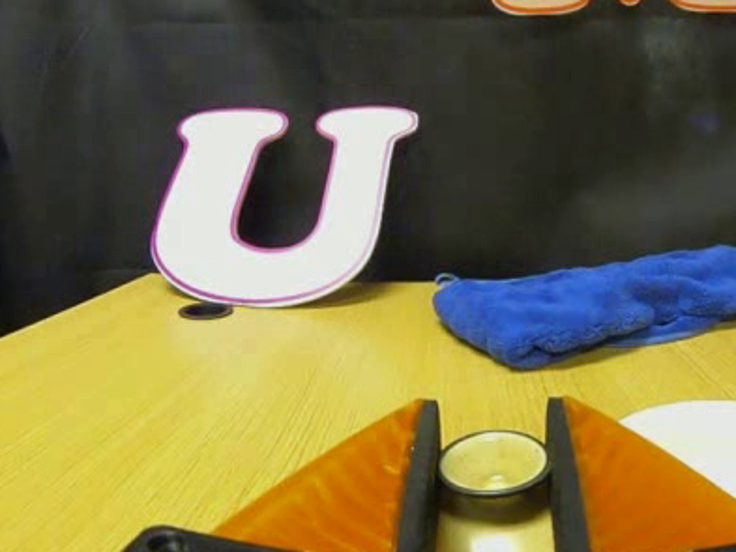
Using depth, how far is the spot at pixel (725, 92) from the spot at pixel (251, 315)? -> about 0.594m
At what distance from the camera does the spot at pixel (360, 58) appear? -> about 0.636m
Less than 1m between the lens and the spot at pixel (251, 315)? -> yes
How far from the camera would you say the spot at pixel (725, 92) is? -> about 0.580m
